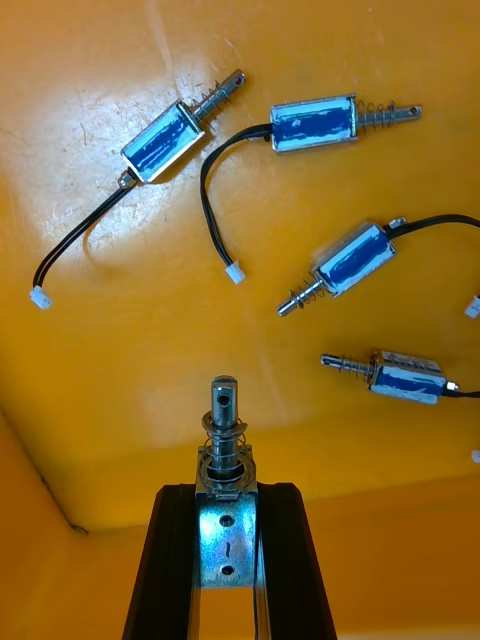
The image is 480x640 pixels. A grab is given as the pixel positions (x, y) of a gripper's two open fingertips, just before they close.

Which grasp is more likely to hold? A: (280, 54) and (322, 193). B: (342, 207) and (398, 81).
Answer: A

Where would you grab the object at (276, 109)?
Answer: [[249, 43], [330, 212]]

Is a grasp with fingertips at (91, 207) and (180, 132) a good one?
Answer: No

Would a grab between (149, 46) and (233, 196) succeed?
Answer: No

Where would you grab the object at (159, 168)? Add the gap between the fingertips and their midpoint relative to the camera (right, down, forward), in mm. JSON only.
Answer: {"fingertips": [[111, 98], [213, 196]], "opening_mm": 54, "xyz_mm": [-27, -64, 156]}

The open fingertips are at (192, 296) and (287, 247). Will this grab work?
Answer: Yes

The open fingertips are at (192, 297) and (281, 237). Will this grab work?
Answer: Yes

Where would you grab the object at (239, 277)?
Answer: [[206, 287], [258, 243]]

